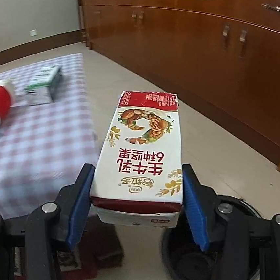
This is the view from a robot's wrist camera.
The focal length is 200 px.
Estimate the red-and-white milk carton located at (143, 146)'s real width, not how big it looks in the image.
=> The red-and-white milk carton located at (143, 146): about 4.7 centimetres.
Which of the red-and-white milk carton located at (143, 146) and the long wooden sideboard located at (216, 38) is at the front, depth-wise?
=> Closer: the red-and-white milk carton
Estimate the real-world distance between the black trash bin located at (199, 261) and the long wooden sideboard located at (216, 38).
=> It comes to 87.8 centimetres.
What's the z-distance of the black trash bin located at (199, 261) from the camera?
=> That's 46.3 centimetres.
